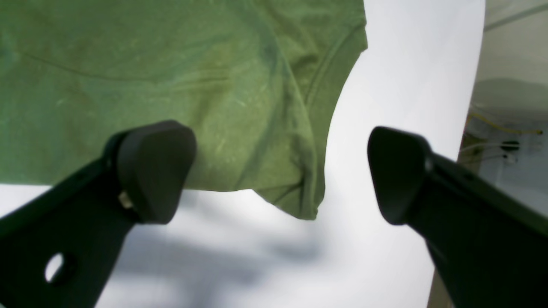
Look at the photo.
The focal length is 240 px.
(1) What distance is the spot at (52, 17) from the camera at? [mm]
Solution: Estimated at 159 mm.
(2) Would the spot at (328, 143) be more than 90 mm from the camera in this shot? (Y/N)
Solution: Y
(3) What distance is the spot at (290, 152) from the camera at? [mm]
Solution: Looks like 200 mm.
